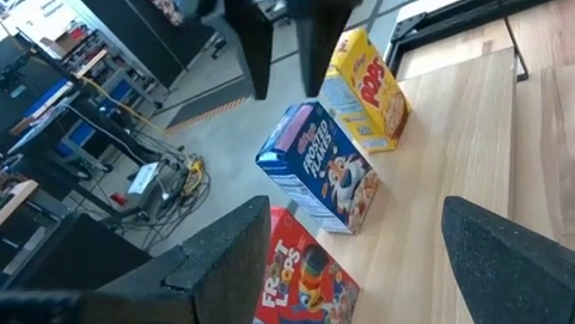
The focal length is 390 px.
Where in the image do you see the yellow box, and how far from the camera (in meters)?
(367,95), 0.402 meters

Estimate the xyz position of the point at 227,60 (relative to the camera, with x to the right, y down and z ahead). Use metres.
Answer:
(-0.737, -1.269, 4.859)

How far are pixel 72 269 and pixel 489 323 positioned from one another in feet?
7.871

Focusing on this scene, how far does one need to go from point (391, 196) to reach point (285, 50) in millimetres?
3428

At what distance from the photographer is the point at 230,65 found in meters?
4.632

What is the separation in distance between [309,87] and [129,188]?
10.935ft

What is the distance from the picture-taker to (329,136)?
36.6cm

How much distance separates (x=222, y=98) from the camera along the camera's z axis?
3.942 meters

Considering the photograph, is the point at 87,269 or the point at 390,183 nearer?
the point at 390,183

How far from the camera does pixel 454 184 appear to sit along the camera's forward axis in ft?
1.139

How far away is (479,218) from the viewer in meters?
0.086

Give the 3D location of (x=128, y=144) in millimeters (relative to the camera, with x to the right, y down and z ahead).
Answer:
(-1279, -149, 3249)

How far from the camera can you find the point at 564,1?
0.476 m

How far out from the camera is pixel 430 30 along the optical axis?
60.8 centimetres

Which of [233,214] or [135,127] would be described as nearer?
[233,214]

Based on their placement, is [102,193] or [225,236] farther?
[102,193]

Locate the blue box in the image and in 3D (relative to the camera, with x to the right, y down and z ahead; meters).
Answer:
(319, 170), at (0.030, 0.007, 0.355)

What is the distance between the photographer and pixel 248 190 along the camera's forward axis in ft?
7.943

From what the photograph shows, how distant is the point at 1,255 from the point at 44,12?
3.403 m

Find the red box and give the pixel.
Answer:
(301, 297)
